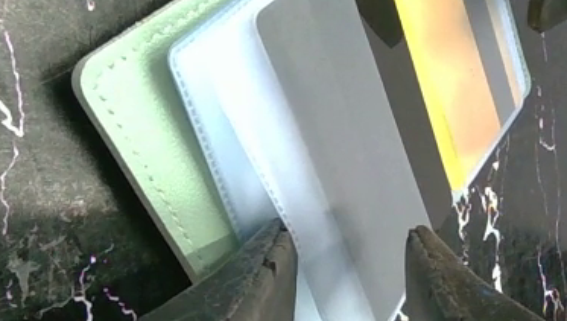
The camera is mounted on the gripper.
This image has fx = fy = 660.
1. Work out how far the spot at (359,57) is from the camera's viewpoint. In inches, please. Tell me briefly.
From where the picture was taken, the spot at (359,57) is about 6.2 inches away.
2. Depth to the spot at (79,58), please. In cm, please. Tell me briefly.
The distance between the lens and the spot at (79,58) is 12.3 centimetres.
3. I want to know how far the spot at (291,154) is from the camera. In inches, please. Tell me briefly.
In camera coordinates, the spot at (291,154) has a depth of 5.7 inches.
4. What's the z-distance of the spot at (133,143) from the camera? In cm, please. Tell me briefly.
The range from the camera to the spot at (133,143) is 12.4 centimetres.
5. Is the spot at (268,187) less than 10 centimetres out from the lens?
no
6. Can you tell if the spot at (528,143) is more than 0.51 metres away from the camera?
no
